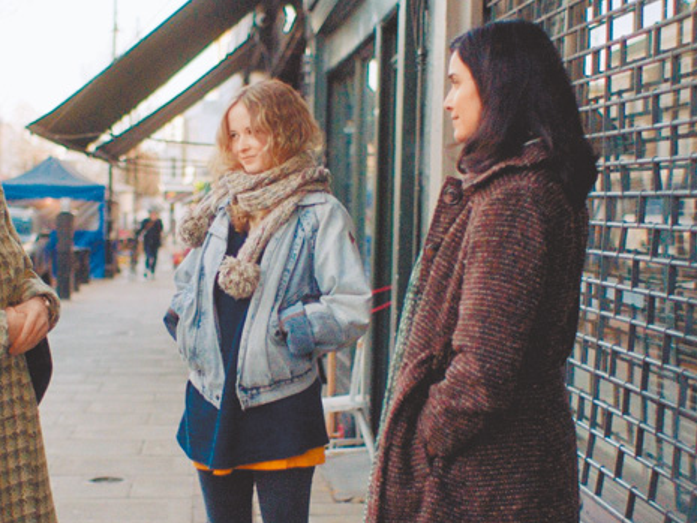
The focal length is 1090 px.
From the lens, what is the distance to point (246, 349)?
299 cm

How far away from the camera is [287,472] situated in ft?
10.0

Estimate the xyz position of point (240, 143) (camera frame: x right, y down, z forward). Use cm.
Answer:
(-31, -34, 314)

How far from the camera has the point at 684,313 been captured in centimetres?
276

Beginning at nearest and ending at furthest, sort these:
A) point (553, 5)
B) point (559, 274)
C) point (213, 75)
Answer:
point (559, 274) < point (553, 5) < point (213, 75)

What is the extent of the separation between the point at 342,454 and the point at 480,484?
14.8 feet

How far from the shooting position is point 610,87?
3.29 metres

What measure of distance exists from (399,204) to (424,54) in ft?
3.10

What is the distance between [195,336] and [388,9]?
380 centimetres

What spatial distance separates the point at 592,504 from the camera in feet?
10.9

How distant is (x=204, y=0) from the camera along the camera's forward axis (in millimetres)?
9269

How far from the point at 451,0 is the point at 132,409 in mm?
5169

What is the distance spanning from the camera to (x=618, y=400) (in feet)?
10.5

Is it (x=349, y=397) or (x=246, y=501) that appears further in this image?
(x=349, y=397)

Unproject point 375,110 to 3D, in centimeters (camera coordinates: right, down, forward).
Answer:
(17, -98, 716)

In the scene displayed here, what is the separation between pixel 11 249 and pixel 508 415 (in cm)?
138

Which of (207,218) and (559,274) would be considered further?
(207,218)

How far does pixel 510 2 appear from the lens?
14.1 feet

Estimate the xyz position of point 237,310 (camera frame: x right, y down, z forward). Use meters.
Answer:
(-0.31, 0.14, 3.08)

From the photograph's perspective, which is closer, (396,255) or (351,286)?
(351,286)

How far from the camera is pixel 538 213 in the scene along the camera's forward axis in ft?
6.80

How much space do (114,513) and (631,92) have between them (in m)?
3.53

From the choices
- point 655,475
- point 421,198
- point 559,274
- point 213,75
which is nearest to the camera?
point 559,274
